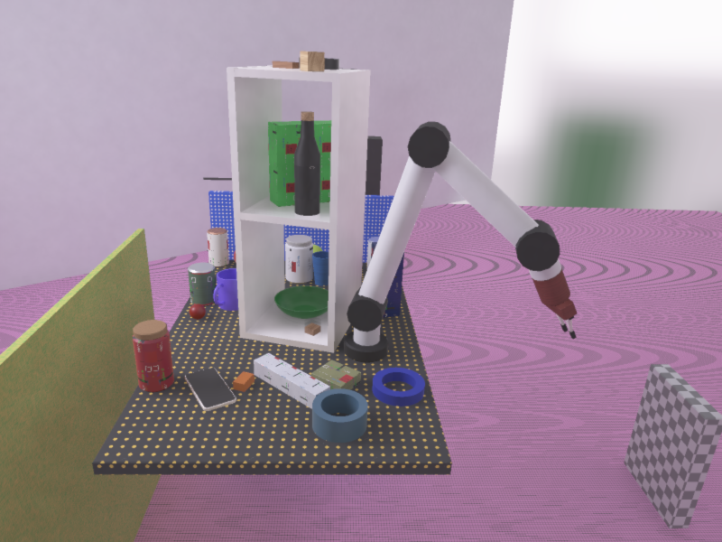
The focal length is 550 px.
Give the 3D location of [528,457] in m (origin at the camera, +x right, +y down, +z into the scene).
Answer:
(0.700, 0.779, 2.293)

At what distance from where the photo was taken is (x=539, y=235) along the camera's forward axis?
109.0 centimetres

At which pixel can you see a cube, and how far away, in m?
[311, 60], 1.150 m

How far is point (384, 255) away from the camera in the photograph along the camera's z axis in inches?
48.61

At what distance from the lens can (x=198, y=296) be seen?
1.554 meters

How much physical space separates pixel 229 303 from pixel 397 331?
479 millimetres

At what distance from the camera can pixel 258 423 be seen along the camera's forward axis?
43.19 inches

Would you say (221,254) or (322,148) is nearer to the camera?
(322,148)

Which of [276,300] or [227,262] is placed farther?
[227,262]

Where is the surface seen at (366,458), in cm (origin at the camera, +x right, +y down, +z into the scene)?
(1.1, 34.7, 101.5)

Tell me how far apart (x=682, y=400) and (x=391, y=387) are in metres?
1.265

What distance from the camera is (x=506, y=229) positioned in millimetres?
1127

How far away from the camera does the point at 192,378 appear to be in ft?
4.005

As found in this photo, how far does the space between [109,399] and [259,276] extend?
0.615 meters

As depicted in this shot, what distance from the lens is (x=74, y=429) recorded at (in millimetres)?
1389

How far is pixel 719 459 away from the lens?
2330 millimetres

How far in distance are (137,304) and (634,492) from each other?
1.980 m

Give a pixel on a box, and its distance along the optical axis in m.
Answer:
(289, 378), 1.176 m

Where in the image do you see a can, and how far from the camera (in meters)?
(201, 284), 1.540 meters

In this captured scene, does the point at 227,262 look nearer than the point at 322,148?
No
